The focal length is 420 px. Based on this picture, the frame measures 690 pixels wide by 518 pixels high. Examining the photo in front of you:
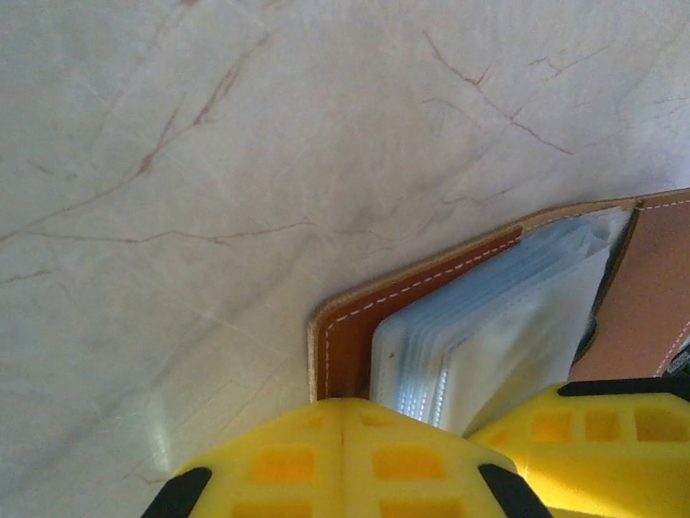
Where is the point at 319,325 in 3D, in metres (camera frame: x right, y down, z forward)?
(-0.004, 0.012, 0.078)

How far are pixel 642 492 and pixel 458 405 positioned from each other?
45mm

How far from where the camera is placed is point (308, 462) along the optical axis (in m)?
0.07

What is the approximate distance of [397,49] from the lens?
0.200 feet

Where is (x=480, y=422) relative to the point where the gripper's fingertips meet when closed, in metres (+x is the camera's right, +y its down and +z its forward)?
(0.036, 0.008, 0.018)

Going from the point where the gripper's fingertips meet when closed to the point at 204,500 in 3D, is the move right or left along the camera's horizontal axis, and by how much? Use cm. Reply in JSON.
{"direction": "left", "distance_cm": 1.9}

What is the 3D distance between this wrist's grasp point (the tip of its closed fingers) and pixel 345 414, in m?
0.01

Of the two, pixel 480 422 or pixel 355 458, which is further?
pixel 480 422

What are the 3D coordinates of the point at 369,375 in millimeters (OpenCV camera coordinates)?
(6, 24, 90)

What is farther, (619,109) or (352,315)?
(619,109)

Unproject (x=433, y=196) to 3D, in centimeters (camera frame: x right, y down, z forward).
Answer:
(1.8, -1.2, 8.1)

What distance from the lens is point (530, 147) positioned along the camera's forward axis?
0.09m

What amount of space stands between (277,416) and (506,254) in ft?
0.21

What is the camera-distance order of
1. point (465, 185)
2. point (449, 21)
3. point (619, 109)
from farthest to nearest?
point (619, 109), point (465, 185), point (449, 21)

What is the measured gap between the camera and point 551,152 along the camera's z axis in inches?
3.85

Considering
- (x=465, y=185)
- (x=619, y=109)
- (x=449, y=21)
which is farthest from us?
(x=619, y=109)

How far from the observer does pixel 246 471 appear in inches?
2.52

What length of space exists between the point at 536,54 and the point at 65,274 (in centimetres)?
8.5

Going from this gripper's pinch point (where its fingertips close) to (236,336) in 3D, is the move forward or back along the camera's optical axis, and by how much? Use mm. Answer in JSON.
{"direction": "back", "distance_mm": 23}

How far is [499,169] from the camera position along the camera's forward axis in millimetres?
89

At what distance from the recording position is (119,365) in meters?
0.06

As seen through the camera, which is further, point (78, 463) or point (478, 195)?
point (478, 195)

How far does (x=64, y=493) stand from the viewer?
0.07 meters

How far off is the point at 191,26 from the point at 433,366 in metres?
0.07

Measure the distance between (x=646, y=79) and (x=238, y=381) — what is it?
12.1 centimetres

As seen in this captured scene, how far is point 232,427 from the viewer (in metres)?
0.08
